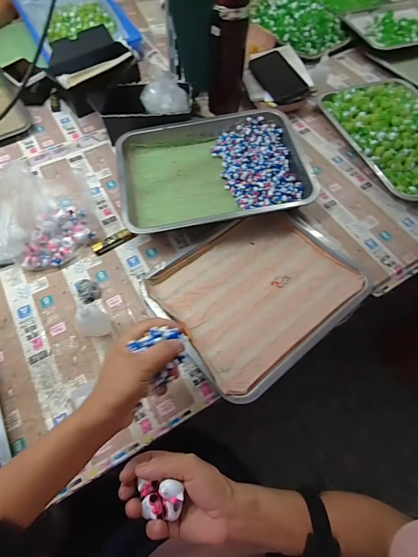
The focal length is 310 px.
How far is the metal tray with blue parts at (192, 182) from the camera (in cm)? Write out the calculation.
Opposite edges: (118, 186), (300, 154)
Actual size ≈ 36.7 cm
Size in the image = √((300 - 118)² + (186 - 154)²) = 185 px
Depth = focal length × actual size / size in the image = 310 × 36.7 / 185 = 61.5 cm
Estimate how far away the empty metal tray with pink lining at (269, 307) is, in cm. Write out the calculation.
Opposite edges: (190, 356), (319, 238)
Actual size ≈ 29.0 cm
Size in the image = √((319 - 190)² + (356 - 238)²) = 175 px
Depth = focal length × actual size / size in the image = 310 × 29.0 / 175 = 51.4 cm
